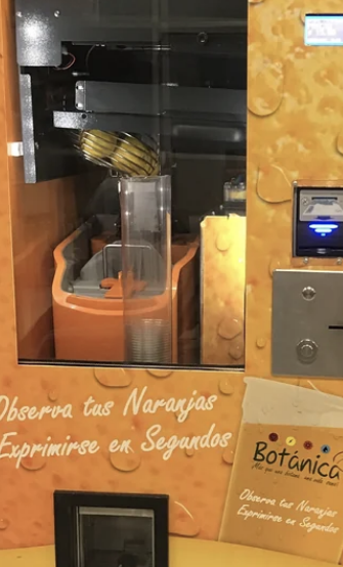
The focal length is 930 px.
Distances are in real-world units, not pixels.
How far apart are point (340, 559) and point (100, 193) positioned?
3.01ft

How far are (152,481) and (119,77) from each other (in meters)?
0.83

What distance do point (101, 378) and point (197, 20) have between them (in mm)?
711

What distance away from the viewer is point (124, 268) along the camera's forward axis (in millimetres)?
1989

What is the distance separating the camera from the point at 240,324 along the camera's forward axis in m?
1.89

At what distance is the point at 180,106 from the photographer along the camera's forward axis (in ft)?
6.20

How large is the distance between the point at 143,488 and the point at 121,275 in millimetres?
452

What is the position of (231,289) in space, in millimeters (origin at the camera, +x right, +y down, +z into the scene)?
(123, 12, 1889)

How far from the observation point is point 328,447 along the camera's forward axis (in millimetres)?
1767

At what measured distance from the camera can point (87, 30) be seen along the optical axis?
1.83 m

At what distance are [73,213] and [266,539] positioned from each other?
0.83 m

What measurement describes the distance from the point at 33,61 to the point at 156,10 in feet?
0.85

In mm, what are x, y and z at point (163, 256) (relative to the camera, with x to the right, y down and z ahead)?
(-17, -56, 1949)

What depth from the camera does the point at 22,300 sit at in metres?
1.88

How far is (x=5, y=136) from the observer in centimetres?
178

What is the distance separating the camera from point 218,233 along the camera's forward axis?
1.89m

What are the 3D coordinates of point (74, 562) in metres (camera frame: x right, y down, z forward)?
(-0.20, 0.58, 1.91)

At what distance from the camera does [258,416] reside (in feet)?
5.85

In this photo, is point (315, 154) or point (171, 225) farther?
point (171, 225)
